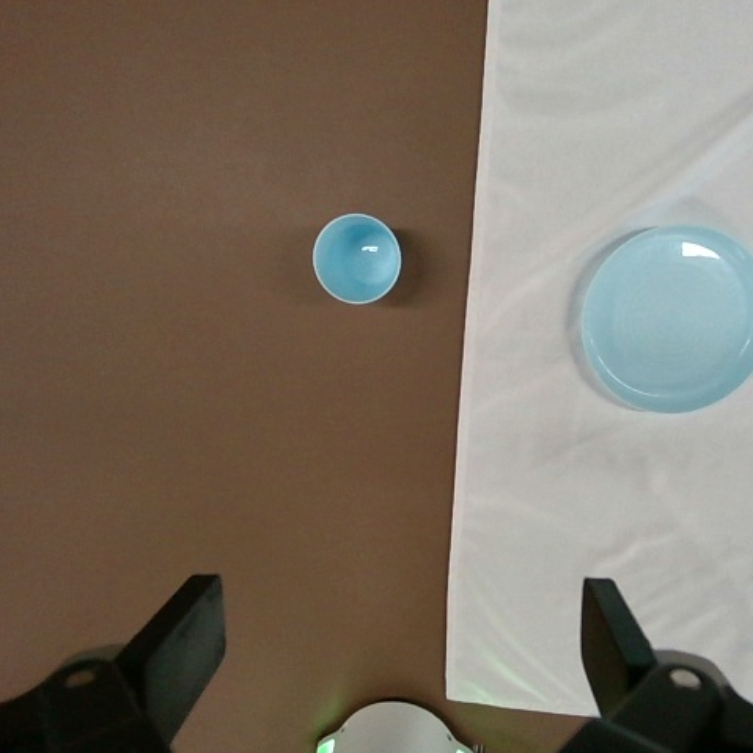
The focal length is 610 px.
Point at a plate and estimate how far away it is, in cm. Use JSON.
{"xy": [678, 308], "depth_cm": 59.2}
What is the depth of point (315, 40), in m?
0.560
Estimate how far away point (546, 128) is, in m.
0.568
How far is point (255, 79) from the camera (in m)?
0.569
